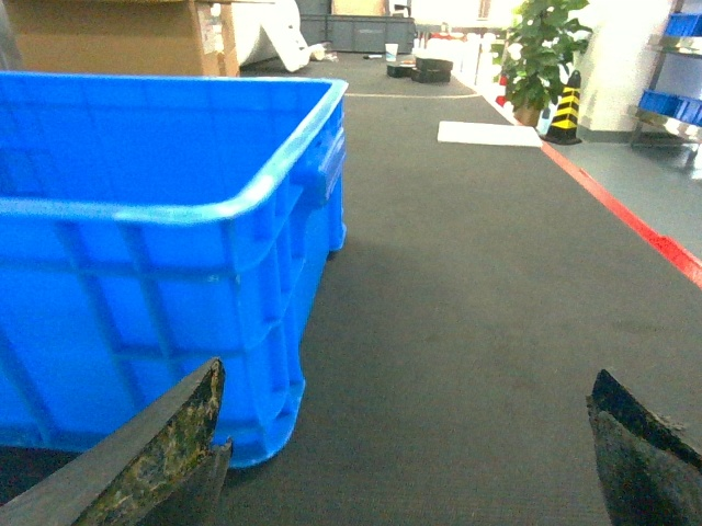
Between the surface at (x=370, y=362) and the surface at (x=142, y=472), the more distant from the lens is the surface at (x=370, y=362).
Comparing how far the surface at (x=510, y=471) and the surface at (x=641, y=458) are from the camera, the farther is the surface at (x=510, y=471).
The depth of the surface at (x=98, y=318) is 7.9 in.
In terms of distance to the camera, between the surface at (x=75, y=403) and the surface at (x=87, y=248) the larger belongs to the surface at (x=75, y=403).
